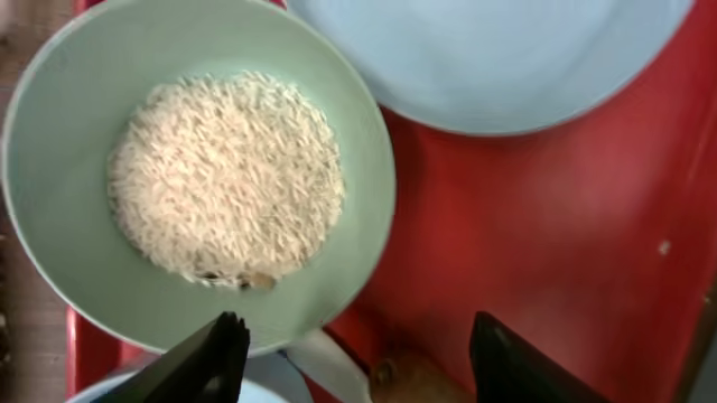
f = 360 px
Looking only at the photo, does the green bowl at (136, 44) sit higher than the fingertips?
Yes.

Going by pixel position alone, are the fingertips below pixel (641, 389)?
No.

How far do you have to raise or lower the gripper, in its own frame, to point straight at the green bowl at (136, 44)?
Up: 67 mm.

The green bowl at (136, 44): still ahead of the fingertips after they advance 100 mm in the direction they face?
No.

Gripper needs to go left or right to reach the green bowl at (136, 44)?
left

